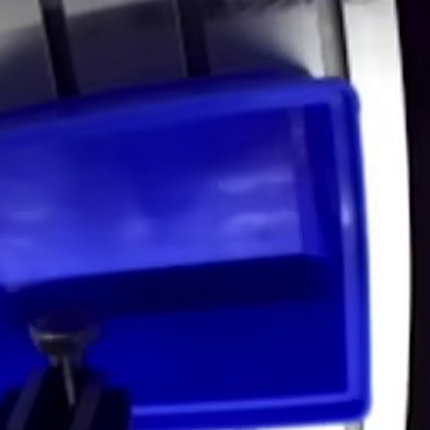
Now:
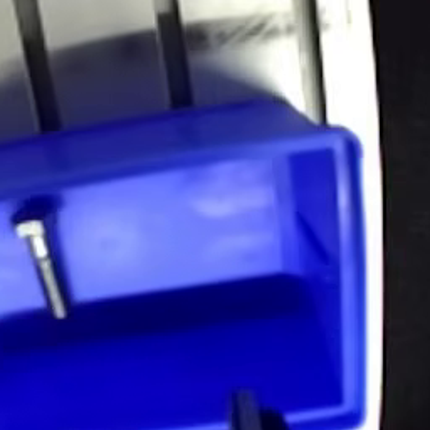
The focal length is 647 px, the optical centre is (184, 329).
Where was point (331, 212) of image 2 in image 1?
[333, 171]
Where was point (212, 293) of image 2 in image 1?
[228, 271]
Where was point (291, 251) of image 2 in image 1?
[310, 230]
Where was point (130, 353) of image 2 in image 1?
[136, 327]
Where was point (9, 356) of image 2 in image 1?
[18, 325]
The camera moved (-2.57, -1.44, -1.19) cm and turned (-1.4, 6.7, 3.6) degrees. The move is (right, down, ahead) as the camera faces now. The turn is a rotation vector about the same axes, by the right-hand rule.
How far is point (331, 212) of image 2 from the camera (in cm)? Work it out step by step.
Match in image 1: (333, 171)
Lens distortion: too large to triangulate
Depth ≈ 18.7 cm
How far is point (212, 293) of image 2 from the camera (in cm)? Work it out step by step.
Match in image 1: (228, 271)
Lens distortion: small
Without the rotation = (228, 271) rotated by (1.4, -6.7, -3.6) degrees = (148, 255)
Shift in x = 148 − 212 = -64 px
Pixels from centre = 148 − 184 = -36 px
Depth = (focal length × move right − pixels from centre × move ahead) / shift = (647 × (-2.57) − (-36) × (-1.19)) / (-64) = (-1662.79 − 42.84) / (-64) = -1705.63 / (-64) = 26.7 cm
